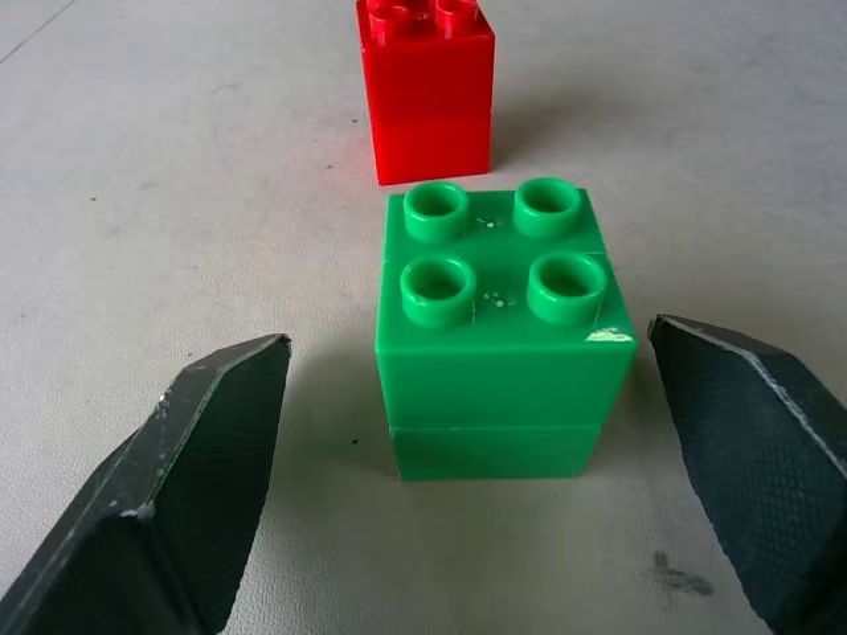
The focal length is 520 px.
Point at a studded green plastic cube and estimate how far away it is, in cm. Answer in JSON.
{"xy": [507, 344], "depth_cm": 6.5}
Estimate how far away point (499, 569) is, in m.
0.08
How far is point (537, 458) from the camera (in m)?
0.08
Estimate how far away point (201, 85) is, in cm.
18.5
